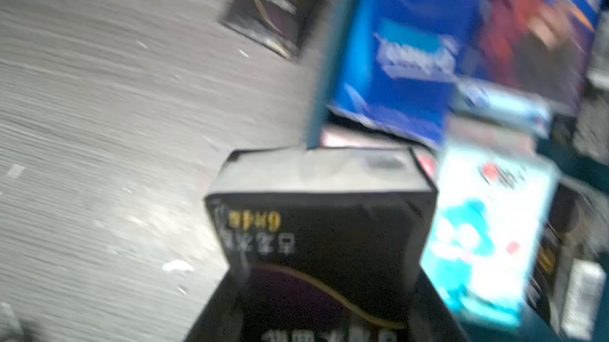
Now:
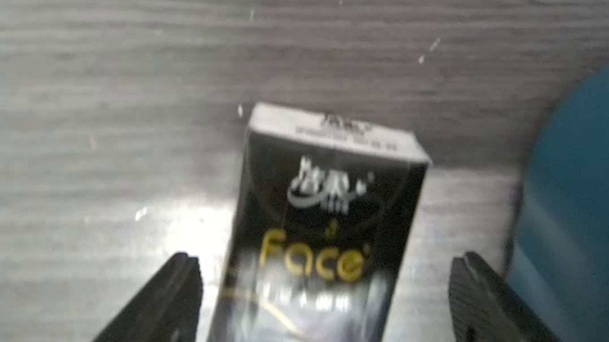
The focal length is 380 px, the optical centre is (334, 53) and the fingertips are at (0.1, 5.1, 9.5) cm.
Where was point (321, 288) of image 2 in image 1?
out of view
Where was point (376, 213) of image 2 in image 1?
out of view
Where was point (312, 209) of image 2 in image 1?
out of view
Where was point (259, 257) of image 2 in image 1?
out of view
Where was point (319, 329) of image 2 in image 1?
[279, 20]
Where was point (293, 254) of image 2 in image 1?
out of view
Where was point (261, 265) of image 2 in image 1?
out of view
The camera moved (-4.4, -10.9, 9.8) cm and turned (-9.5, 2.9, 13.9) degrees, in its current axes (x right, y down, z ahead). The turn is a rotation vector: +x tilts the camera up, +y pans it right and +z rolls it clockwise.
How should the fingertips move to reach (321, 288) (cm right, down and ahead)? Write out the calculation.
Same point in image 1: out of view, so can't triangulate
Depth ≈ 9.8 cm
Right of the camera ≈ -0.3 cm
Down from the camera ≈ 5.7 cm
From the fingertips = (right, down, depth) - fingertips = (-0.3, 5.7, 9.8) - (0.1, 5.1, 9.5) = (-0.4, 0.6, 0.3) cm
Between the fingers? yes
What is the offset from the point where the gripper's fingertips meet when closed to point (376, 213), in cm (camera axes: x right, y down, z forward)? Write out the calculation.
Same point in image 1: out of view, so can't triangulate
Depth ≈ 9.6 cm
Right of the camera ≈ 1.1 cm
Down from the camera ≈ 3.8 cm
From the fingertips = (right, down, depth) - fingertips = (1.1, 3.8, 9.6) - (0.1, 5.1, 9.5) = (1.0, -1.3, 0.1) cm
Between the fingers? maybe
